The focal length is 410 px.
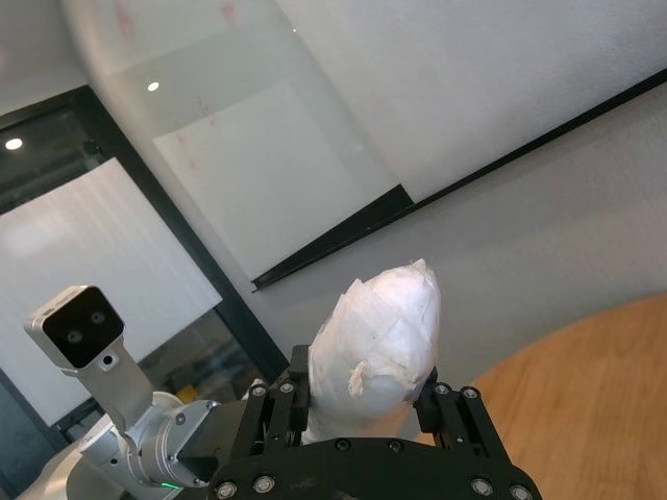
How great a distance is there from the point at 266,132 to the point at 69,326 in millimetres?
869

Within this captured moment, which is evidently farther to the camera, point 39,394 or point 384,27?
point 39,394

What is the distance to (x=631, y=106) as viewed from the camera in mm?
430

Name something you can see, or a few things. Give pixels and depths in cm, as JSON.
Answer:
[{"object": "sandbag", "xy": [381, 324], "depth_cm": 13.3}]

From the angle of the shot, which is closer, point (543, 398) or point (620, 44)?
point (620, 44)

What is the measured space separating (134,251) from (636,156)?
7.075 feet

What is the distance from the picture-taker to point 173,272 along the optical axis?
2.180 metres

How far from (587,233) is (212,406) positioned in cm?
51.9

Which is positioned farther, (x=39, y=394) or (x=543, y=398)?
(x=39, y=394)

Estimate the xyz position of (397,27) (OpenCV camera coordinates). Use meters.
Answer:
(0.088, -0.309, 0.561)

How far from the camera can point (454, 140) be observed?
59.9 cm

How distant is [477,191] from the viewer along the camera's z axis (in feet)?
2.120

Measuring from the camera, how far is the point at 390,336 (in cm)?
13.1

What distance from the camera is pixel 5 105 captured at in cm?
197.3

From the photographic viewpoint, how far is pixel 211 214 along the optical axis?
183.0cm

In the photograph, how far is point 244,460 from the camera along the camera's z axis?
0.104 metres

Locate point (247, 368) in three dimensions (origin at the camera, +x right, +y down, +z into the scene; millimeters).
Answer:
(-496, 669, 2372)

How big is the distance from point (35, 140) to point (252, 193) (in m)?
1.433
